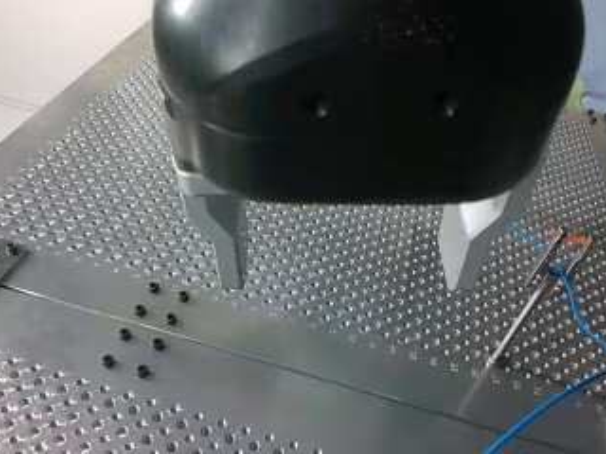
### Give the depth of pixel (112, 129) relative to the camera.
The camera is 29.2 inches from pixel (112, 129).

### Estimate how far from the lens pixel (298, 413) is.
18.8 inches, roughly.

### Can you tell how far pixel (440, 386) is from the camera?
20.6 inches or so.

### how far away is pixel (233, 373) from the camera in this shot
It's roughly 19.6 inches from the lens.

